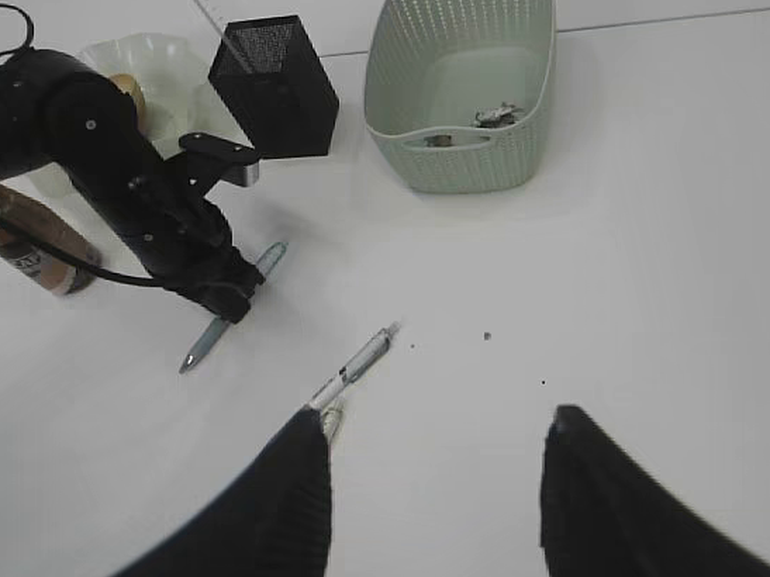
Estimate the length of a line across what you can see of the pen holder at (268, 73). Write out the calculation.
Physical size: about 9.4 cm
Edges: (231, 112), (321, 67)
Size in pixels = sqrt((321 - 231)^2 + (112 - 67)^2) = 101 px
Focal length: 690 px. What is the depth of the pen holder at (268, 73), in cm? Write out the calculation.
Distance from the camera = focal length * physical size / size in pixels = 690 * 9.4 / 101 = 64.2 cm
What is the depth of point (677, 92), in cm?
61.8
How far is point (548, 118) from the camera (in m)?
0.583
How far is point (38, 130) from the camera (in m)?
0.400
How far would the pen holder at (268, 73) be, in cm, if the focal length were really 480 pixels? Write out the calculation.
Distance from the camera = focal length * physical size / size in pixels = 480 * 9.4 / 101 = 44.7 cm
